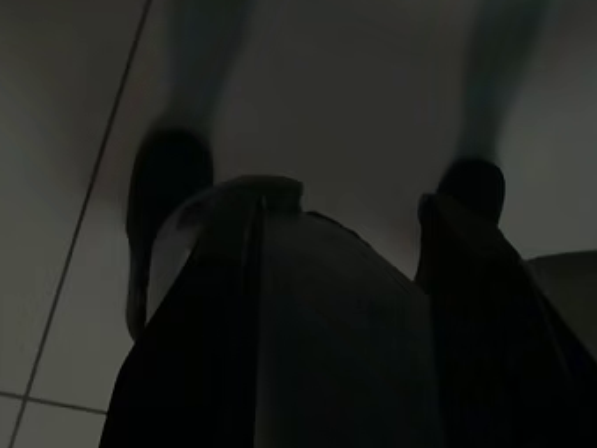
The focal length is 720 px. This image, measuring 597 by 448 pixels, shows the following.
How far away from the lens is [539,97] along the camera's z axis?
66.0 cm

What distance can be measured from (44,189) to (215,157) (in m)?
0.137

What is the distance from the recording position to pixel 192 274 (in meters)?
0.087

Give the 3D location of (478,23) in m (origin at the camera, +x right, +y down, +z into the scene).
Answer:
(0.160, -0.178, 0.624)

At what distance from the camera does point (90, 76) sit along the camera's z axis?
552 mm

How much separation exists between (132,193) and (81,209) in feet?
0.137

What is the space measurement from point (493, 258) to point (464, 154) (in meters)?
0.584

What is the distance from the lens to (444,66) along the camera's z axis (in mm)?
625

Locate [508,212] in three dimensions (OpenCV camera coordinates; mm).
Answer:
(199, -12, 682)

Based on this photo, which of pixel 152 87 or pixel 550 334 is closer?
pixel 550 334

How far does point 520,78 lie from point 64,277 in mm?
435

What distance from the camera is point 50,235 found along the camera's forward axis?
1.889 feet

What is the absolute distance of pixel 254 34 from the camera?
1.899ft

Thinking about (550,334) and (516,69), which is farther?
(516,69)

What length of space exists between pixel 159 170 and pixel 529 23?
35.6 centimetres

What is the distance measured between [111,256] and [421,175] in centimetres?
27.8

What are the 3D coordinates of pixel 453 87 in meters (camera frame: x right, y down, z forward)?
(0.139, -0.122, 0.633)

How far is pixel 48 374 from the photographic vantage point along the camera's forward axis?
0.605m

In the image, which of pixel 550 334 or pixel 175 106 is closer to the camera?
pixel 550 334

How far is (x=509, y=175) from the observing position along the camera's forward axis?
671 mm

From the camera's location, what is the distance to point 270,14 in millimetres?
578
